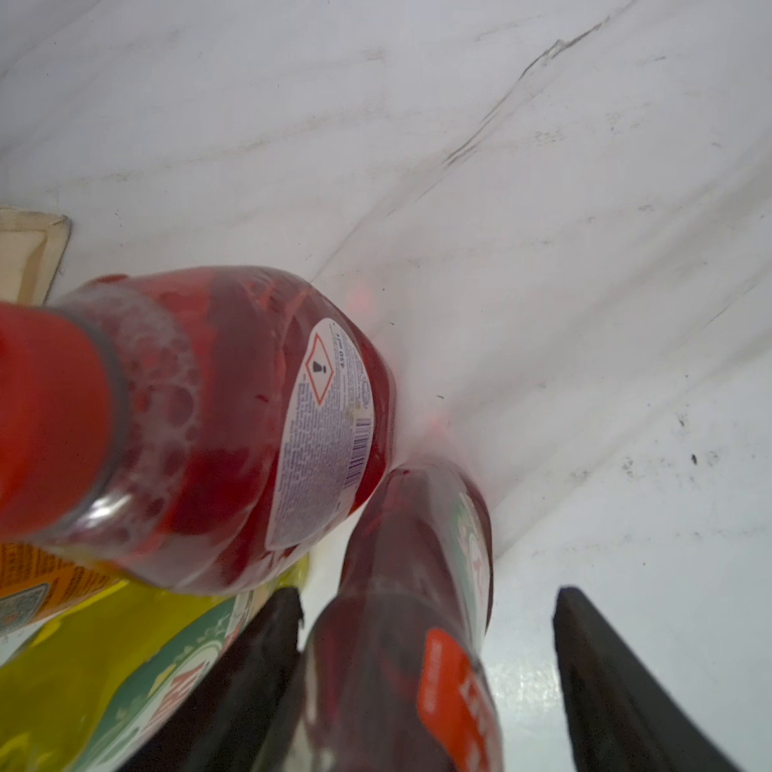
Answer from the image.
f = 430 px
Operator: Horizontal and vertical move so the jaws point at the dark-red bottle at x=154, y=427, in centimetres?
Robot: Roughly 4.3 centimeters to the left and 5.0 centimeters up.
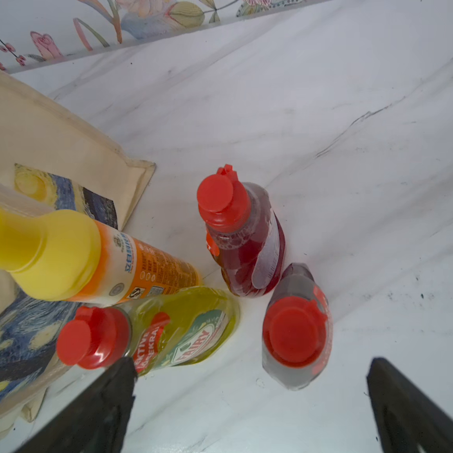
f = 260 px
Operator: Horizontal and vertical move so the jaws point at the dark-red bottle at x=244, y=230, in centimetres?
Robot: Roughly 0.5 centimeters to the left and 1.2 centimeters up.
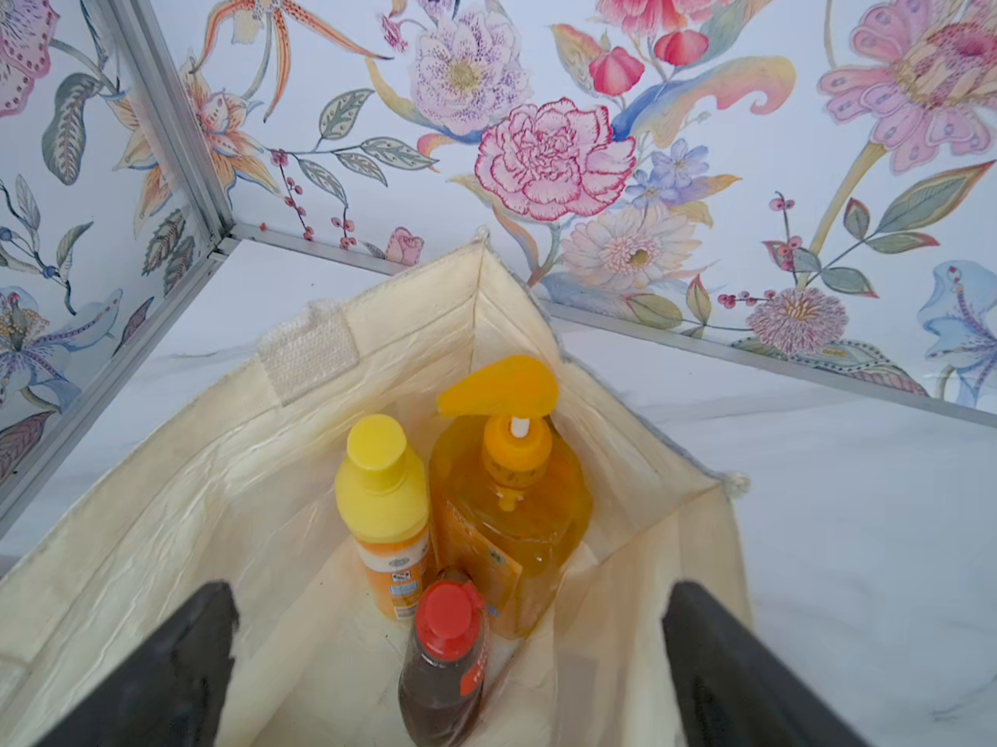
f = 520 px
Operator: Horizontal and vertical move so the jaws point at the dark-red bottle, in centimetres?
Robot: Roughly 0.4 centimeters to the left and 16.8 centimeters down.
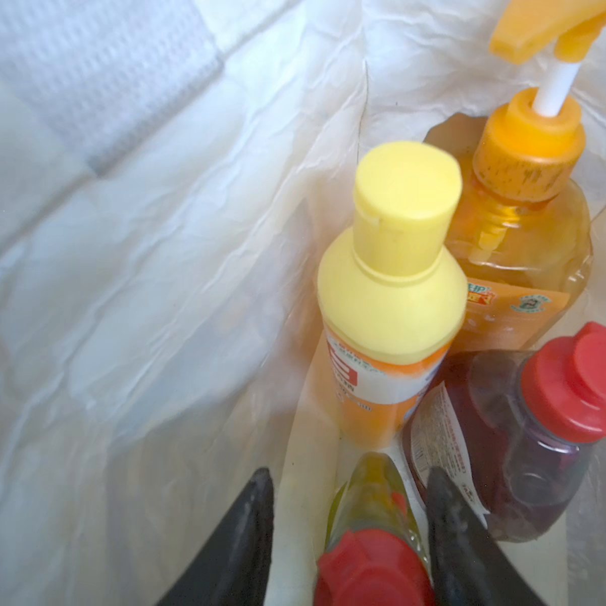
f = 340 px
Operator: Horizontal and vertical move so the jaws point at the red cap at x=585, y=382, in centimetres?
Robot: Roughly 6.5 centimeters to the right and 2.6 centimeters up.
